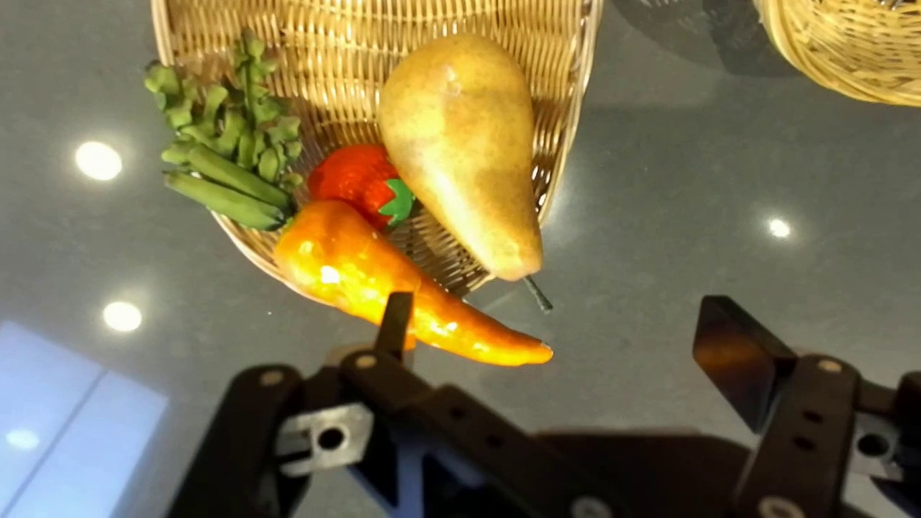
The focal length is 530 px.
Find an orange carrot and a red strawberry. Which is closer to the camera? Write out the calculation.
Orange carrot: pixel (345, 266), depth: about 20.7 cm
Red strawberry: pixel (352, 177), depth: about 23.1 cm
Compare the depths: 20.7 < 23.1
Closer to the camera: orange carrot
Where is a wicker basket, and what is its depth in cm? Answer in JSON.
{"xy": [575, 107], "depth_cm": 21.3}
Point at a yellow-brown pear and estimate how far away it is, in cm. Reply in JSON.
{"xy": [452, 122], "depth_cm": 19.4}
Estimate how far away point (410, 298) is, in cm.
14.9
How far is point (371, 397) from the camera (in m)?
0.103
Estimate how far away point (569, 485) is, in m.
0.073
